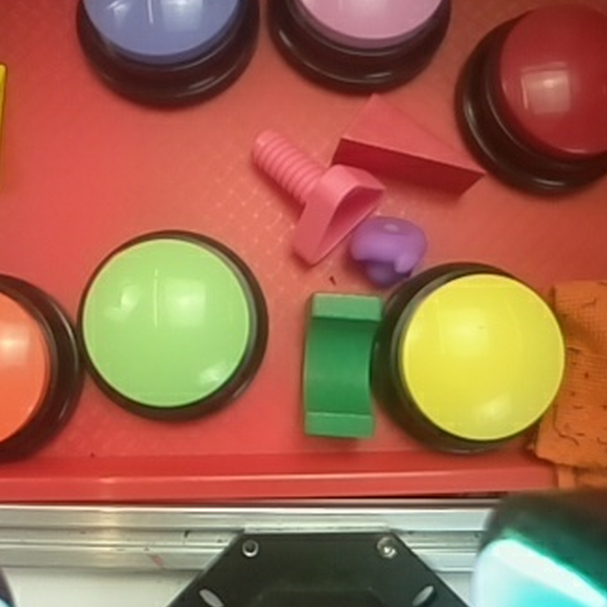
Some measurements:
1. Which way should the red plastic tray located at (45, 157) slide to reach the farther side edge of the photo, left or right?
right
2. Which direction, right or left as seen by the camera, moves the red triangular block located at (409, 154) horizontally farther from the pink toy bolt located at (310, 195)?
right
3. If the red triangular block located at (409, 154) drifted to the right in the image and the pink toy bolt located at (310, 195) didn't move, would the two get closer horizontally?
no
